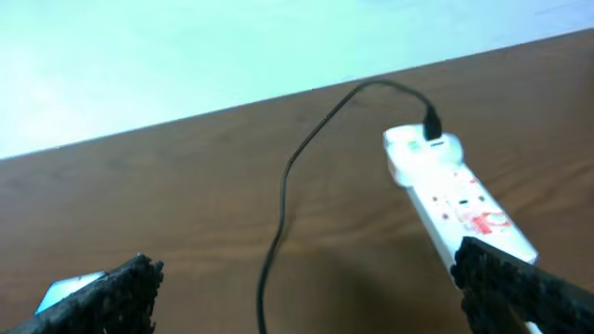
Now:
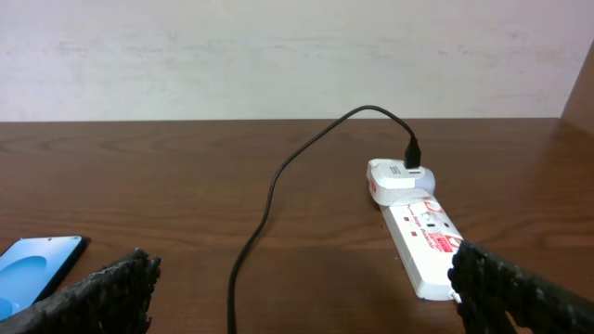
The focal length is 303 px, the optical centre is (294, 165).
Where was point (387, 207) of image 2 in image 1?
[411, 187]
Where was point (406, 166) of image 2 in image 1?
[427, 138]
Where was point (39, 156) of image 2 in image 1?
[57, 186]
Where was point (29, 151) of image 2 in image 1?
[47, 183]
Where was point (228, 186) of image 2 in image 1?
[241, 187]
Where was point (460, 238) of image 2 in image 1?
[499, 212]
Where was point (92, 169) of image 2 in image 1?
[107, 192]
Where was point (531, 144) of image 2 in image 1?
[574, 68]
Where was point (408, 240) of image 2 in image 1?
[439, 225]
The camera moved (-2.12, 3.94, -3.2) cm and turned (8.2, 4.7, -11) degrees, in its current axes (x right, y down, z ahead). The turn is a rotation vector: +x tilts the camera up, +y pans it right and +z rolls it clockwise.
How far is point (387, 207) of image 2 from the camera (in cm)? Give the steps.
Match in image 1: (411, 187)
Lens distortion: small
With the camera's turn undone = (411, 187) rotated by (-8.2, -4.7, 11) degrees = (376, 250)
Parallax in y = 250 - 207 = 43 px
Pixels from centre = 250 - 165 = 85 px
Depth = (focal length · move down - pixels from centre · move ahead) / parallax = (303 · 3.94 - 85 · (-3.2)) / 43 = (1193.82 - (-272)) / 43 = 1465.82 / 43 = 34.1 cm
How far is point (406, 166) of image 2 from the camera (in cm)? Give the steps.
Match in image 1: (427, 138)
Lens distortion: small
With the camera's turn undone = (427, 138) rotated by (-8.2, -4.7, 11) degrees = (397, 204)
Parallax in y = 204 - 166 = 38 px
Pixels from centre = 204 - 165 = 39 px
Depth = (focal length · move down - pixels from centre · move ahead) / parallax = (303 · 3.94 - 39 · (-3.2)) / 38 = (1193.82 - (-124.8)) / 38 = 1318.62 / 38 = 34.7 cm
